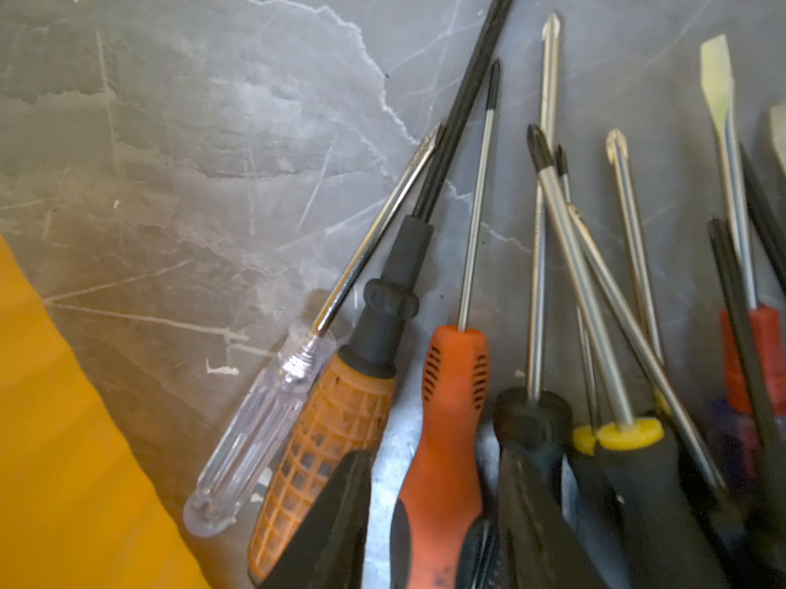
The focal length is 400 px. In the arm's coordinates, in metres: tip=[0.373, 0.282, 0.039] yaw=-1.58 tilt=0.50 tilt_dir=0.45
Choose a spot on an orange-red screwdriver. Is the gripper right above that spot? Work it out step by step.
Orange-red screwdriver: at (452, 412)
Spot straight below the gripper: (431, 453)
Error right in the image ~ 0.005 m
Error up in the image ~ 0.010 m
Image right, in the arm's axes = (cos(yaw), sin(yaw)) = (cos(-1.58), sin(-1.58)) = (-0.009, -1.000)
Image up, in the arm's axes = (-sin(yaw), cos(yaw)) = (1.000, -0.009)
Move = error right * image right + error up * image up = 0.005 * (-0.009, -1.000) + 0.010 * (1.000, -0.009) = (0.010, -0.005) m
Target = tip + move = (0.373, 0.282) + (0.010, -0.005) = (0.383, 0.277) m
Length of the move = sqrt(0.010**2 + (-0.005)**2) = 0.011 m
Lined up (within 0.02 m)? 0.011 < 0.02, so yes
